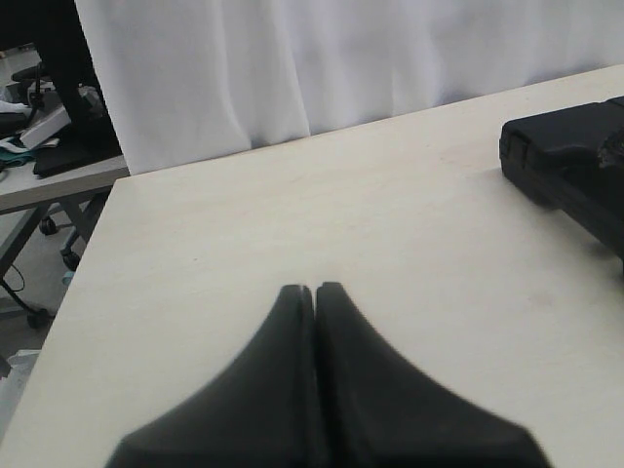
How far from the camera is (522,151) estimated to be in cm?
45.9

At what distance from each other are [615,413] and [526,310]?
8.9cm

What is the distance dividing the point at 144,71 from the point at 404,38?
0.348 metres

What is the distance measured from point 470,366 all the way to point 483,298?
66 millimetres

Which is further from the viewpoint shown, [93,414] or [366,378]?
[93,414]

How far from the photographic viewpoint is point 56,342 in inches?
16.77

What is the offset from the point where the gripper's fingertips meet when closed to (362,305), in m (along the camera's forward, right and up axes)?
(0.269, 0.040, -0.044)

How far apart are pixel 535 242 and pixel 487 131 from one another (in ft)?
0.768

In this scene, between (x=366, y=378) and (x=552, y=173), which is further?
(x=552, y=173)

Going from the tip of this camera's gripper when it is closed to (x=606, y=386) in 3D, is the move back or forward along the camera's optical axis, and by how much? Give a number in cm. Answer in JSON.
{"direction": "forward", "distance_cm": 17.3}

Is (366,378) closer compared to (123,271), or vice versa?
(366,378)

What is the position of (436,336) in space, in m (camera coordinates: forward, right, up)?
(0.348, 0.091, -0.090)

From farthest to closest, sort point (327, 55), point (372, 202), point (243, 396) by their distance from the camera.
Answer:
point (327, 55), point (372, 202), point (243, 396)

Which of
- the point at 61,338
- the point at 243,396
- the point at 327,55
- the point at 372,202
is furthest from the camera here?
the point at 327,55

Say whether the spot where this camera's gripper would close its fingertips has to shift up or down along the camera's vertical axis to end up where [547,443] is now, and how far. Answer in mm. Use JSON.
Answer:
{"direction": "down", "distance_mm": 97}

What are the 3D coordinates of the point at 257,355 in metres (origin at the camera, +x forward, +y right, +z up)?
(0.082, -0.009, -0.024)

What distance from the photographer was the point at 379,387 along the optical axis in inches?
2.74

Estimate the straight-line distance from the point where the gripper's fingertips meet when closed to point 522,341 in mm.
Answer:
261

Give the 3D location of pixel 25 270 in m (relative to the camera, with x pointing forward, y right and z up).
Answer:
(2.207, -1.293, -0.266)

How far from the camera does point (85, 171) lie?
30.81 inches

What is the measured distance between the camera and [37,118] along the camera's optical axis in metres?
0.955

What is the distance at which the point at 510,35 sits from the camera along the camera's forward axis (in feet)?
2.194

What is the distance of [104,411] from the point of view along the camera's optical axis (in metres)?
0.350

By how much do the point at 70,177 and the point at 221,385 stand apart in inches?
31.24

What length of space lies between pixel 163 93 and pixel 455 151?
39.2cm

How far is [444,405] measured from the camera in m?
0.064

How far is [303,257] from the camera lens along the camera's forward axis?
18.02 inches
